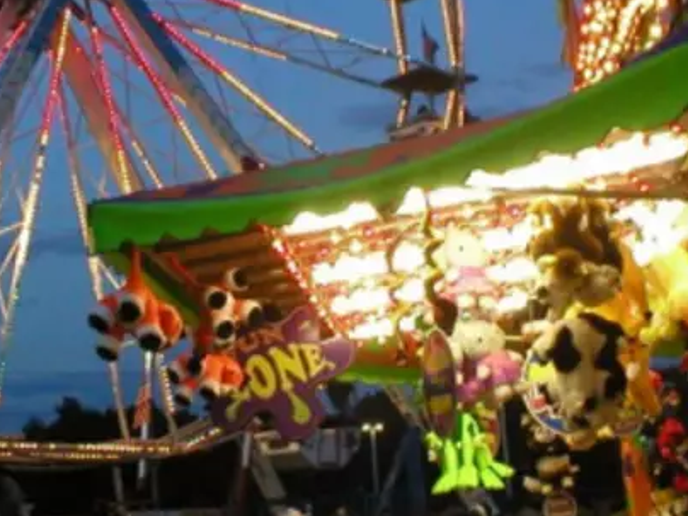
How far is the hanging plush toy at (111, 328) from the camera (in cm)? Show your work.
Opposite edges: (100, 299), (117, 360)
True span: about 36.6 cm
Span in pixels = sqrt((117 - 100)^2 + (360 - 299)^2) = 63 px
Focal length: about 1670 px
Depth = focal length * true span / span in pixels = 1670 * 36.6 / 63 = 970.2 cm
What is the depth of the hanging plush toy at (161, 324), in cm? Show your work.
Opposite edges: (156, 296), (156, 352)
True span: about 30.8 cm
Span in pixels = 352 - 296 = 56 px
Depth = focal length * true span / span in pixels = 1670 * 30.8 / 56 = 918.5 cm
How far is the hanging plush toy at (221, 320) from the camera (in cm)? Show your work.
Opposite edges: (219, 287), (222, 346)
True span: about 34.3 cm
Span in pixels = sqrt((222 - 219)^2 + (346 - 287)^2) = 59 px
Depth = focal length * true span / span in pixels = 1670 * 34.3 / 59 = 970.9 cm
